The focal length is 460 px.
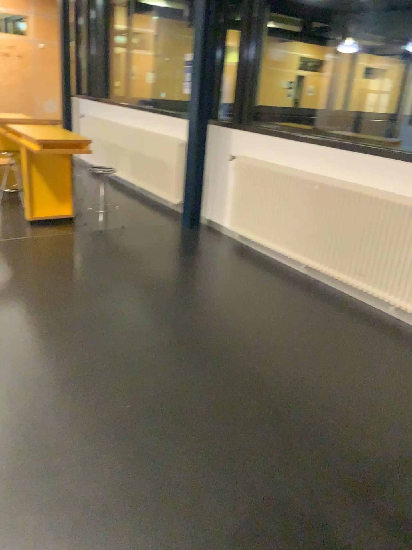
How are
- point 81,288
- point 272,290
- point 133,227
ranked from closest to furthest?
1. point 81,288
2. point 272,290
3. point 133,227

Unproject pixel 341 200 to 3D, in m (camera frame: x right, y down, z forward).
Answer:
(1.05, -0.53, 3.52)

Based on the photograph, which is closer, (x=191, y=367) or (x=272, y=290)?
(x=191, y=367)

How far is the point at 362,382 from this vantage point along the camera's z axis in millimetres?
2516

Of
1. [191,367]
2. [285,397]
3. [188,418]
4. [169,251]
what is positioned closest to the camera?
[188,418]

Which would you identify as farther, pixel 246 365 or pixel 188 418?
pixel 246 365

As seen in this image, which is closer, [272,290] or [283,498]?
[283,498]

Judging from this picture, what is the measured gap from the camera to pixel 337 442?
6.76ft

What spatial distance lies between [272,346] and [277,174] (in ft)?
5.98

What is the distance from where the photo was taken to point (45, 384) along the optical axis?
225 centimetres

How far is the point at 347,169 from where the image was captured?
3.53m

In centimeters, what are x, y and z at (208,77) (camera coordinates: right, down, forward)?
(3, -191, 456)

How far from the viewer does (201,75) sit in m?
4.52

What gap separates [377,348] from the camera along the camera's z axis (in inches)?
113

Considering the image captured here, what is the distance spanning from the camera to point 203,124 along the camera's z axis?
15.2 feet

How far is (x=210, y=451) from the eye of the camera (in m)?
1.94

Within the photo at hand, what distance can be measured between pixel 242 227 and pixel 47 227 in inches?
76.8

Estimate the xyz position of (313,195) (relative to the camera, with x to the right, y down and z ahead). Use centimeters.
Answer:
(89, -60, 374)

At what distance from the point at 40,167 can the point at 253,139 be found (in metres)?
2.09

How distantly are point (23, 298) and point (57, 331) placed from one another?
0.51 metres

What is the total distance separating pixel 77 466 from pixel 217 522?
0.59 m

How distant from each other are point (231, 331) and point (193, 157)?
239 cm

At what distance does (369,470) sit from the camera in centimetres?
192
